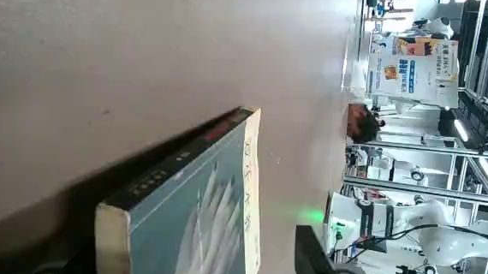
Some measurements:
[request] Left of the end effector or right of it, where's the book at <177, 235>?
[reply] Hmm, left.
